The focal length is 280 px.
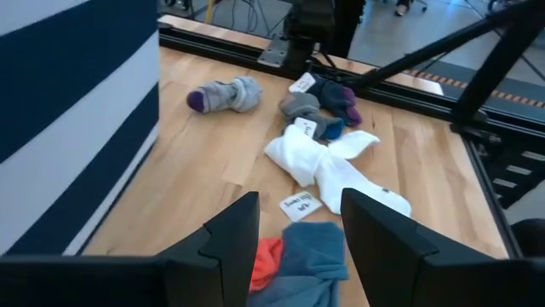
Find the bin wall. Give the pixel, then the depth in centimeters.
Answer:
(67, 111), 20.0 centimeters

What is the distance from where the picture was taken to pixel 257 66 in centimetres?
60.4

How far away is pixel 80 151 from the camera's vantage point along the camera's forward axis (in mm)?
229

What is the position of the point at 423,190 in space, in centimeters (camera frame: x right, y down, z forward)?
(23.0, 5.3, 42.3)

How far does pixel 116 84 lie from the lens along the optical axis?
0.255 m

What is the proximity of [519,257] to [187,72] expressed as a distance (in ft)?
2.043

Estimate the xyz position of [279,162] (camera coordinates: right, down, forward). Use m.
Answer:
(0.007, 0.009, 0.402)

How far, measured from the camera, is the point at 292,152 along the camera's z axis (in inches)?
15.55

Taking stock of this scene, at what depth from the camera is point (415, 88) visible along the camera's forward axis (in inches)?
26.14

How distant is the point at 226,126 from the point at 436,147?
1.258 feet

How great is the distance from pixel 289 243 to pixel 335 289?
0.066m

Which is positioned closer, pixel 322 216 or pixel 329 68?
pixel 322 216

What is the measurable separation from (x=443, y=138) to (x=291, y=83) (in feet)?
1.050

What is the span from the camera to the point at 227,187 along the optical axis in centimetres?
36.9

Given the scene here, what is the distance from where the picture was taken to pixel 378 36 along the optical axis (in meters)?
2.884

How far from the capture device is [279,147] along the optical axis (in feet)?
1.337

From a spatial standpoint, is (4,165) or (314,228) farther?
(314,228)

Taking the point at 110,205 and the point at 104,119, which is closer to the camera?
the point at 104,119
